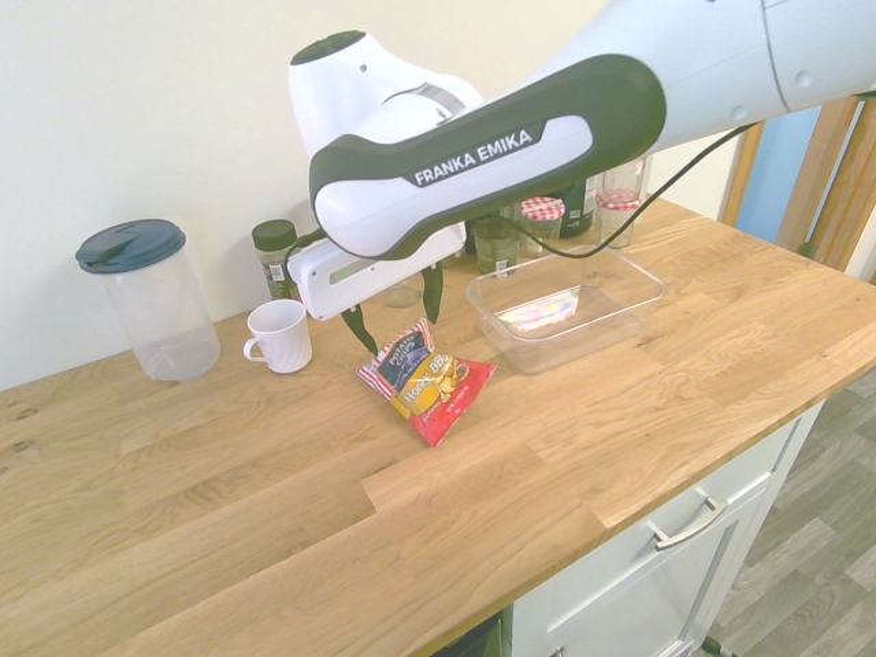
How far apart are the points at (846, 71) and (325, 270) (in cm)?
42.8
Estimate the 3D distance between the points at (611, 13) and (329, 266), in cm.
34.6
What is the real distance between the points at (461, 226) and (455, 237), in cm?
1.6
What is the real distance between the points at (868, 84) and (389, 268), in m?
0.424
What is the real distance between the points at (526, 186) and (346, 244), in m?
0.145
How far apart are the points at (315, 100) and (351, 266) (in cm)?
17.4
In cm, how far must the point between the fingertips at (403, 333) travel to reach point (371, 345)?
5.2
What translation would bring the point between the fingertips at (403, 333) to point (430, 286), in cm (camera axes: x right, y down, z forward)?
3.5, -5.7, -3.6
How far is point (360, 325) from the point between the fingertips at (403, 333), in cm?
7.9
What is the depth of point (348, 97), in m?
0.438
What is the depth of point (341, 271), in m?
0.563
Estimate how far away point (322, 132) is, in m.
0.456
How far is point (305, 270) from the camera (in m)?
0.537
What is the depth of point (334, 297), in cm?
57.3
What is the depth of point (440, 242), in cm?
61.2
